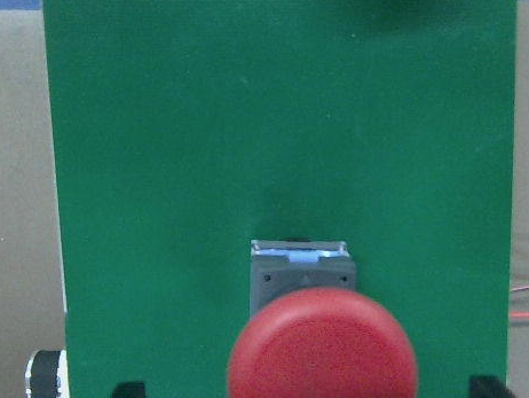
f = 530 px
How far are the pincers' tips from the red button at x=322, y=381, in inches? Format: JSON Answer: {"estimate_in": 1.0}
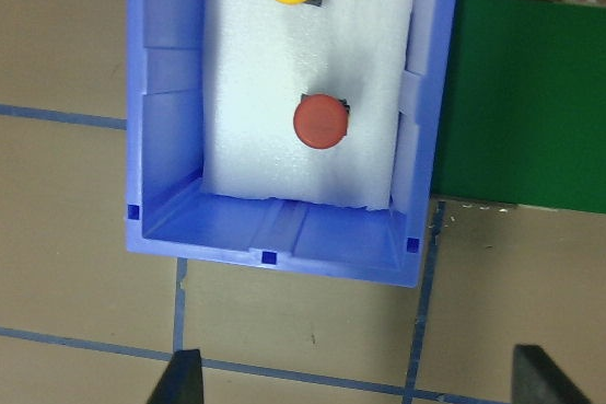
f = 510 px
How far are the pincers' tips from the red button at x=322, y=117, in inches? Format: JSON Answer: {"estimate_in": 8.2}
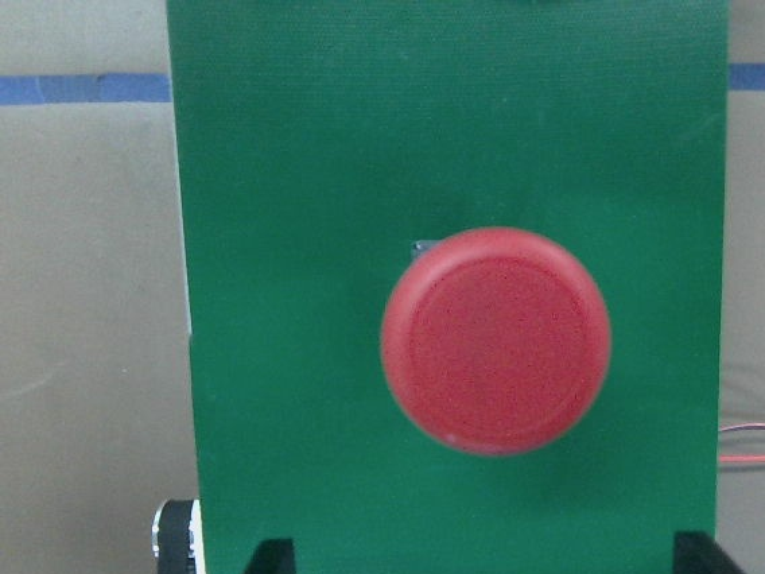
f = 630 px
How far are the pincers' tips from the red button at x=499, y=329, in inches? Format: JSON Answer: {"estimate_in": 2.4}
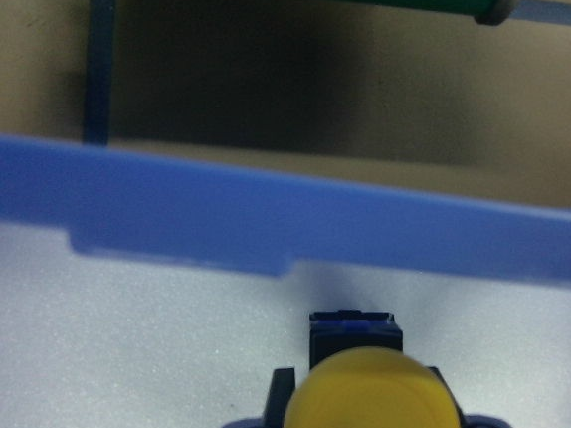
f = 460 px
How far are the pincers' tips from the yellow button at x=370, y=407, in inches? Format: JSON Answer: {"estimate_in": 2.1}
